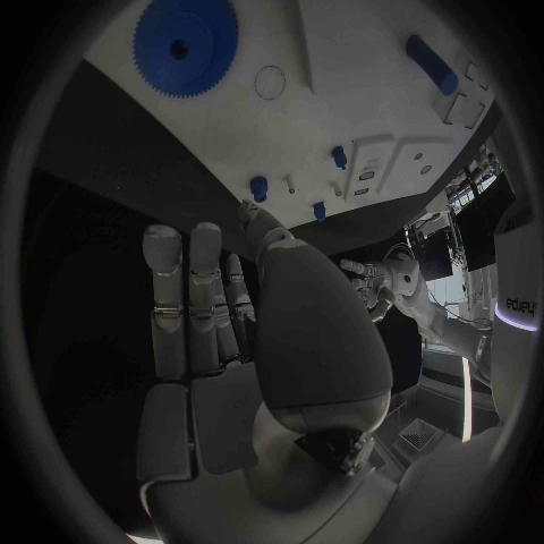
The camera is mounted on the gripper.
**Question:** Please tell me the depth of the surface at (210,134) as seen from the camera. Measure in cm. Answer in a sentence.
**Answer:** The surface at (210,134) appears at a camera distance of 10.6 cm.

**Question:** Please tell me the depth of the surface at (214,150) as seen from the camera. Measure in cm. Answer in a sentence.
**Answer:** The surface at (214,150) appears at a camera distance of 12.3 cm.

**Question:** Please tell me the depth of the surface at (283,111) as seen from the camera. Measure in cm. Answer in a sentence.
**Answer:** The surface at (283,111) appears at a camera distance of 10.0 cm.

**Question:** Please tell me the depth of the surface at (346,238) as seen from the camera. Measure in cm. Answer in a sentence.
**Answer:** The surface at (346,238) appears at a camera distance of 46.8 cm.

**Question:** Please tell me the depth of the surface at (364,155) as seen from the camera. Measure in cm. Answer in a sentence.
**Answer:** The surface at (364,155) appears at a camera distance of 13.9 cm.

